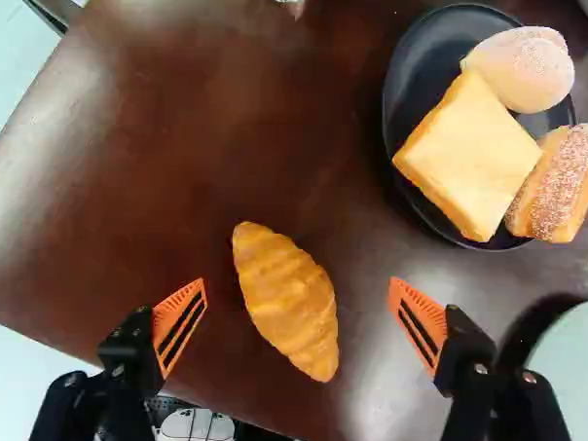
Straight-line distance, the black plate at pixel (396, 91) to the golden croissant at pixel (287, 300)? Tell me briefly.
Answer:
Roughly 0.212 meters in a straight line.
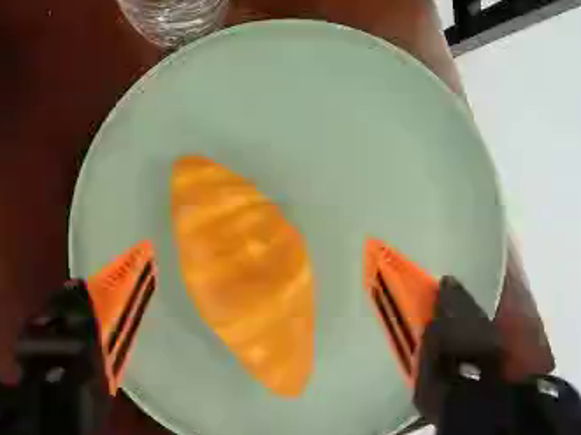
Straight-line distance, the croissant at pixel (243, 272) to the green plate at pixel (399, 141)? Tell me briefly.
Answer:
Roughly 0.124 meters in a straight line.
